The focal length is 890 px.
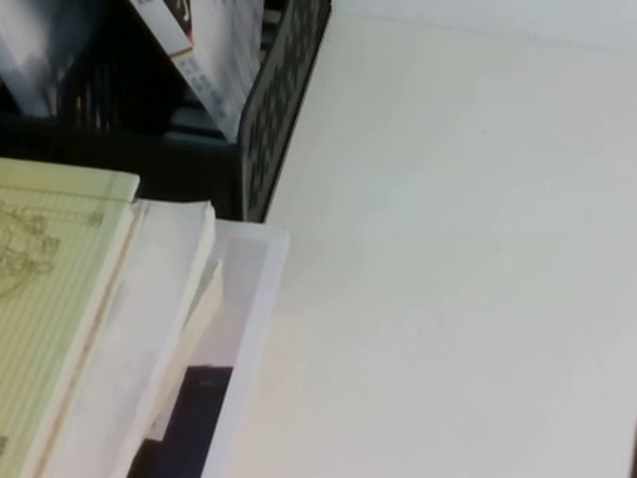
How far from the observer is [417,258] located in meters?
0.48

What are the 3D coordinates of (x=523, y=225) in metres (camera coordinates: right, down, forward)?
(0.116, -0.008, 0.504)

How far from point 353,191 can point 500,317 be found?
0.373ft

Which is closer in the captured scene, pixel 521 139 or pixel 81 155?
pixel 81 155

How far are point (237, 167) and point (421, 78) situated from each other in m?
0.23

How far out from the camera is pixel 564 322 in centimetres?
46.0

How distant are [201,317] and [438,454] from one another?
0.411ft

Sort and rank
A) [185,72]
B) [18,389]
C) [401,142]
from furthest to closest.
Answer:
1. [401,142]
2. [185,72]
3. [18,389]

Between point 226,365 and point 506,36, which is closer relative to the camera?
point 226,365

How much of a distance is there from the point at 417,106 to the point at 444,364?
19.5 cm

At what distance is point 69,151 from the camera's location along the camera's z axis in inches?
16.15

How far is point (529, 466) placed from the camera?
0.41 m

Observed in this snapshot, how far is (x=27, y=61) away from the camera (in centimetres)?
43.2

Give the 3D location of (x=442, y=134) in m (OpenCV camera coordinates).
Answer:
(0.077, -0.064, 0.550)

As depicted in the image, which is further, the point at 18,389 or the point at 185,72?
the point at 185,72

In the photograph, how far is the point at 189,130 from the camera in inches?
21.25

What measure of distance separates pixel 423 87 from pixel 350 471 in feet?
0.91

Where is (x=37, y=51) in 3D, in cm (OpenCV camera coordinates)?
(-13.7, -9.2, 44.1)

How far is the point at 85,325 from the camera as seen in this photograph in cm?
31.6

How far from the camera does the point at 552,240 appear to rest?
49.7 centimetres

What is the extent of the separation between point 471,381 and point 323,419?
75 mm

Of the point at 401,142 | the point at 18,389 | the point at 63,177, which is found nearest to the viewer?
the point at 18,389

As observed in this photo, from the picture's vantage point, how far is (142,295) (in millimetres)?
342
